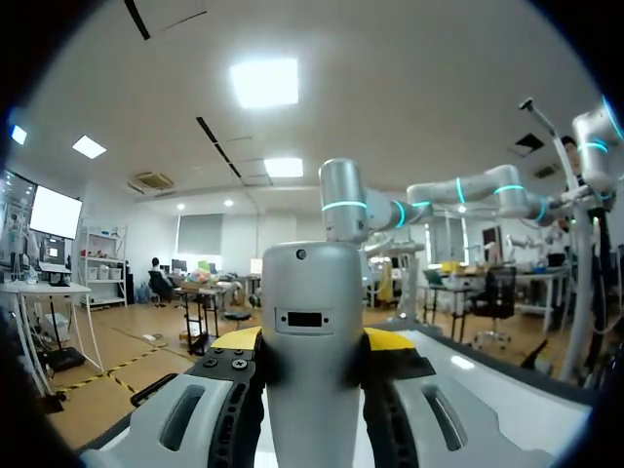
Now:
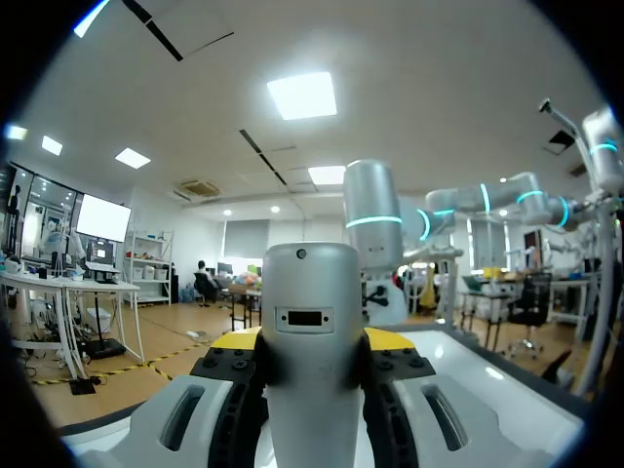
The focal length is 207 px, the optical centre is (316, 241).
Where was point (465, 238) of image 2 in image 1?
[423, 233]
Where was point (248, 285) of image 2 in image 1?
[201, 283]
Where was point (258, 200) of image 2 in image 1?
[212, 193]
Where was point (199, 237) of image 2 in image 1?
[152, 233]
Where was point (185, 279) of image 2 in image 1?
[140, 278]
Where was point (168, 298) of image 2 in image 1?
[123, 299]
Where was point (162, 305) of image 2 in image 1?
[118, 307]
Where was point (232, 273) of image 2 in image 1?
[186, 270]
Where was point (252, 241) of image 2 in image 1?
[205, 236]
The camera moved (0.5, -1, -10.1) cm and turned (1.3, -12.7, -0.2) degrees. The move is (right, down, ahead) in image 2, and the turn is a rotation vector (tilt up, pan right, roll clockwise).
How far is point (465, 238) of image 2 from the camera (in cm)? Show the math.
Match in image 1: (423, 233)
Lens distortion: too large to triangulate
Depth by eye ≈ 416.0 cm
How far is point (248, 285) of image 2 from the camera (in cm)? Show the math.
Match in image 1: (201, 283)
Lens distortion: too large to triangulate
Depth by eye ≈ 219.8 cm
